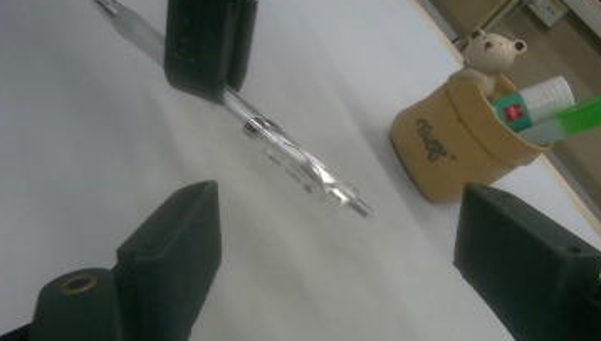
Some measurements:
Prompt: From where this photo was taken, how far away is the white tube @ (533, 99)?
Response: 23.5 cm

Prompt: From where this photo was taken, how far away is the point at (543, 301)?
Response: 6.9 cm

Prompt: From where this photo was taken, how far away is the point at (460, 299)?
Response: 22.5 cm

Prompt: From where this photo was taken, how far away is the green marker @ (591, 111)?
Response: 21.1 cm

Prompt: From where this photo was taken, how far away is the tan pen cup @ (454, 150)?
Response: 23.8 cm

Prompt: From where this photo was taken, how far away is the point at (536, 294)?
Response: 7.1 cm

